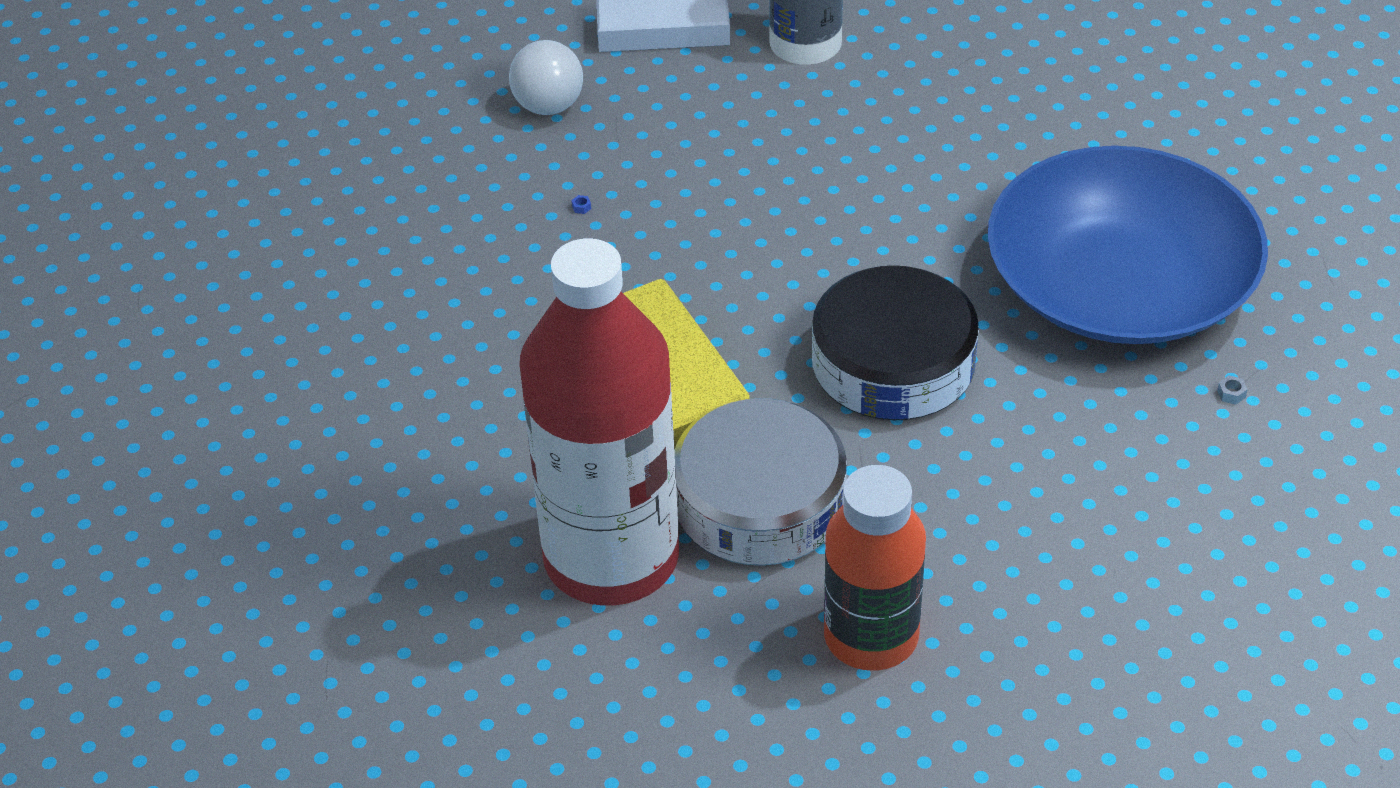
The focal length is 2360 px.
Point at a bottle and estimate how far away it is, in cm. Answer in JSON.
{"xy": [874, 571], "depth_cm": 105.0}
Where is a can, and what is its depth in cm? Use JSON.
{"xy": [894, 342], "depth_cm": 119.8}
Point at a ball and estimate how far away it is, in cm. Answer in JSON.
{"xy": [546, 77], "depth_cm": 134.6}
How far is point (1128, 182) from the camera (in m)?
1.298
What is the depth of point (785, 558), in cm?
114.1
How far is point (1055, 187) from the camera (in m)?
1.294
